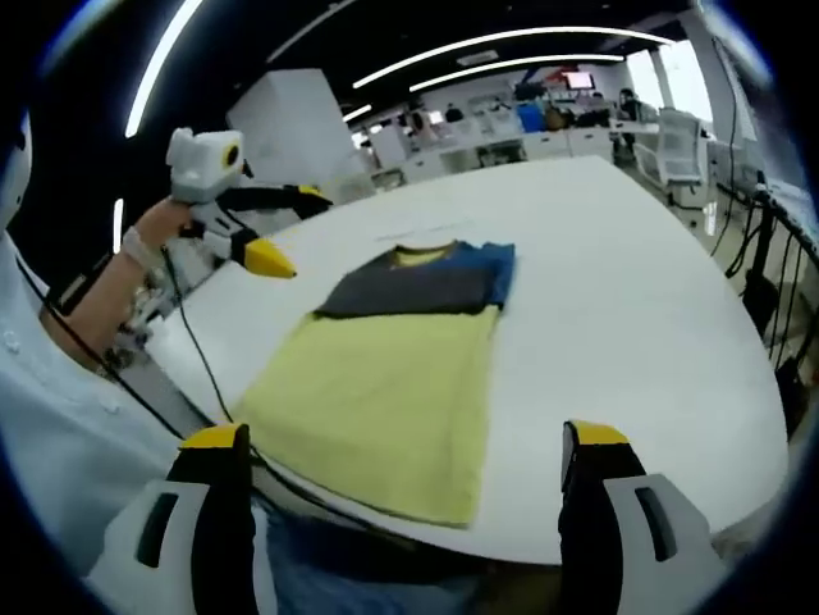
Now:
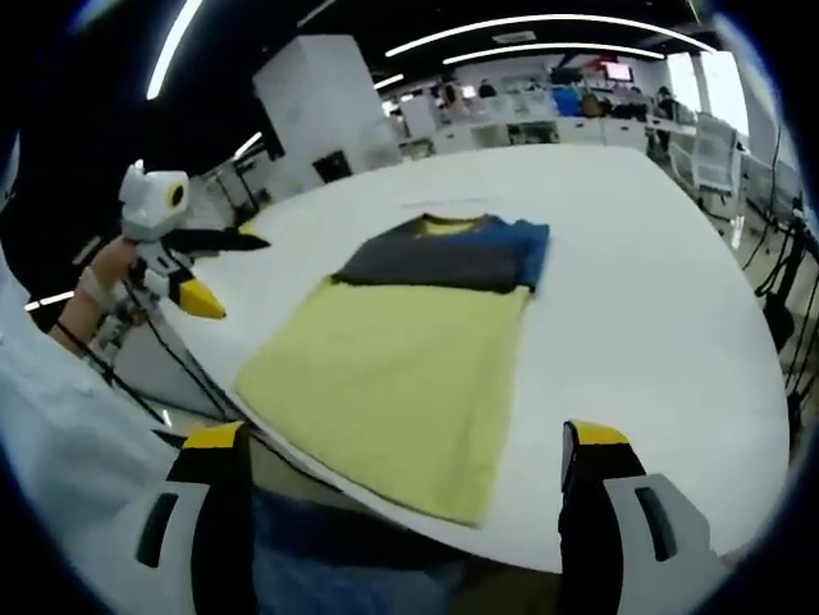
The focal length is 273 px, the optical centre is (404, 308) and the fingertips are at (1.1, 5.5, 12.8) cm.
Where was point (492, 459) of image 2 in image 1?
[474, 465]
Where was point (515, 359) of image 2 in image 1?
[489, 373]
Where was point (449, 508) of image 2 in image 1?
[438, 513]
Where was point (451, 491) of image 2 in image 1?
[438, 497]
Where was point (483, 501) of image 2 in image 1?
[470, 504]
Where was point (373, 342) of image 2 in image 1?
[356, 371]
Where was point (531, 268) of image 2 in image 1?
[500, 287]
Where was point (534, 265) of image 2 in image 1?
[502, 284]
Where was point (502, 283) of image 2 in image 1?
[472, 305]
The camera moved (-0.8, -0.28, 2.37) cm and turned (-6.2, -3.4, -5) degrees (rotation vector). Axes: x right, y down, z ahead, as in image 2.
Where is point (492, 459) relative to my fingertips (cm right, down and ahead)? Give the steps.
In image 1: (474, 465)
Lens distortion: noticeable, but triangulation still works here
Corrected for the turn = (474, 465) rotated by (6.2, 3.4, 5) degrees = (475, 436)
Parallax in y = 436 - 459 = -23 px
Pixels from centre = 436 - 308 = 128 px
Depth = (focal length · move down - pixels from centre · move ahead) / parallax = (273 · (-0.28) - 128 · 2.37) / (-23) = (-76.44 - 303.36) / (-23) = -379.8 / (-23) = 16.5 cm
Right of the camera ≈ 6.3 cm
Down from the camera ≈ 10.7 cm
From the fingertips = (right, down, depth) - fingertips = (6.3, 10.7, 16.5) - (1.1, 5.5, 12.8) = (5.2, 5.2, 3.7) cm
Would closing now pinch that exact spot? no
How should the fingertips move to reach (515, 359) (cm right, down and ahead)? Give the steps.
In image 1: (489, 373)
Lens distortion: too large to triangulate
Depth by eye ≈ 23.4 cm
Right of the camera ≈ 10.3 cm
Down from the camera ≈ 4.7 cm
From the fingertips = (right, down, depth) - fingertips = (10.3, 4.7, 23.4) - (1.1, 5.5, 12.8) = (9.2, -0.8, 10.6) cm
Would closing now pinch that exact spot? no
